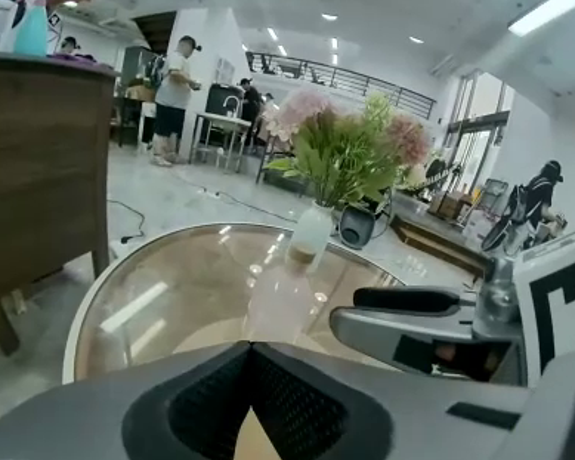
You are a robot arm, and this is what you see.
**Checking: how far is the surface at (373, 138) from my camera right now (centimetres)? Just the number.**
28.9

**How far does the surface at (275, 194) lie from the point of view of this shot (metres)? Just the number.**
2.777

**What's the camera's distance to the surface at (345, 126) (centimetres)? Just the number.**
29.9

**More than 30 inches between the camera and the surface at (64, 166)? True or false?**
false

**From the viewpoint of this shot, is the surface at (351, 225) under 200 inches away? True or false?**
true

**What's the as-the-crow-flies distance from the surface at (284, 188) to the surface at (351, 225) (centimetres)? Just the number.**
142.1

